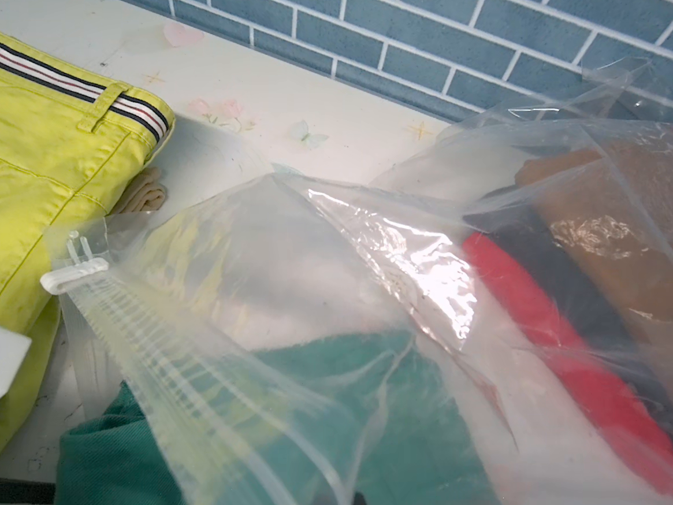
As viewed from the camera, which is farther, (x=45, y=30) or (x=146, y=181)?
(x=45, y=30)

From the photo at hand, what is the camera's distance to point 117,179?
0.303 metres

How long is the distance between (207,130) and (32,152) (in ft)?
0.602

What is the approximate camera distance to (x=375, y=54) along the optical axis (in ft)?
1.805

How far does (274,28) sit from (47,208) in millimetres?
413

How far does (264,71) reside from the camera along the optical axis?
534mm

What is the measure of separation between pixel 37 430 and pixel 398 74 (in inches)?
21.26

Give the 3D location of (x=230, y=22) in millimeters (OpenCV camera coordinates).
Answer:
(-152, -304, 581)

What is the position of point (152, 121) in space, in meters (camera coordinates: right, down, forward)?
(-0.154, -0.101, 0.332)

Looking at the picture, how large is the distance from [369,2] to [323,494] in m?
0.544

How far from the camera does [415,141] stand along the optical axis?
0.506 meters

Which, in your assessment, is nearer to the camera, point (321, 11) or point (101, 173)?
point (101, 173)

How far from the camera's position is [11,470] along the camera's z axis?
9.49 inches

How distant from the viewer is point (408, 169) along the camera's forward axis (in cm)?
47.2

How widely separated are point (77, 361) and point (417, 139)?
16.88 inches

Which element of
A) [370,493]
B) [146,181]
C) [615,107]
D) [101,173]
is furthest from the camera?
[615,107]

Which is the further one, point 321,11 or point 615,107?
point 321,11

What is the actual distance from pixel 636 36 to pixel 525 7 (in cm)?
11.4

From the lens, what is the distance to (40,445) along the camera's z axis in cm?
25.2

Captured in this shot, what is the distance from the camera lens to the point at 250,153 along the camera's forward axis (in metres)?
0.445

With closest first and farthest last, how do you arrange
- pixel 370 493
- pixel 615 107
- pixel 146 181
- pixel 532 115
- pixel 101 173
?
1. pixel 370 493
2. pixel 101 173
3. pixel 146 181
4. pixel 615 107
5. pixel 532 115

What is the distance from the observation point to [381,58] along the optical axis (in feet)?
1.805

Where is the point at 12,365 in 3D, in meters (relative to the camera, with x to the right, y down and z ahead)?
(-0.153, 0.050, 0.177)
